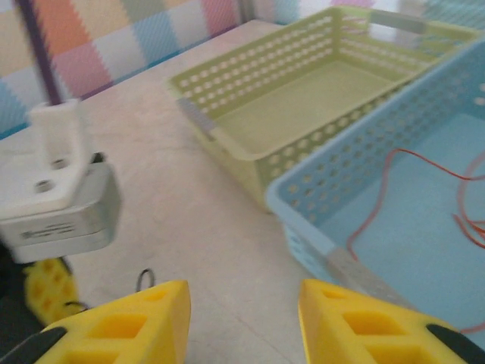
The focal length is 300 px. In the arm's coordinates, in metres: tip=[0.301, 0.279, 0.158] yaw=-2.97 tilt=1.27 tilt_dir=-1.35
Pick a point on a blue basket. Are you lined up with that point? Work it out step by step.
Blue basket: pixel (333, 265)
Where the gripper would land if it went straight down: below the image
Offset right in the image ~ 0.040 m
Offset up in the image ~ 0.042 m
Image right, in the arm's axes = (cos(yaw), sin(yaw)) = (cos(-2.97), sin(-2.97)) = (-0.985, -0.171)
Image up, in the arm's axes = (-sin(yaw), cos(yaw)) = (0.171, -0.985)
Move = offset right * image right + offset up * image up = 0.040 * (-0.985, -0.171) + 0.042 * (0.171, -0.985) = (-0.032, -0.048) m
Target = tip + move = (0.301, 0.279) + (-0.032, -0.048) = (0.269, 0.231) m
Length of the move = sqrt((-0.032)**2 + (-0.048)**2) = 0.058 m
Lined up (within 0.02 m)? 0.058 >= 0.02, so no
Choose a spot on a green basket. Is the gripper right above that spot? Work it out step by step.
Green basket: pixel (303, 99)
Where the gripper would land if it went straight down: below the image
Offset right in the image ~ 0.068 m
Offset up in the image ~ 0.342 m
Image right, in the arm's axes = (cos(yaw), sin(yaw)) = (cos(-2.97), sin(-2.97)) = (-0.985, -0.171)
Image up, in the arm's axes = (-sin(yaw), cos(yaw)) = (0.171, -0.985)
Move = offset right * image right + offset up * image up = 0.068 * (-0.985, -0.171) + 0.342 * (0.171, -0.985) = (-0.008, -0.348) m
Target = tip + move = (0.301, 0.279) + (-0.008, -0.348) = (0.293, -0.069) m
Length of the move = sqrt((-0.008)**2 + (-0.348)**2) = 0.348 m
Lined up (within 0.02 m)? 0.348 >= 0.02, so no
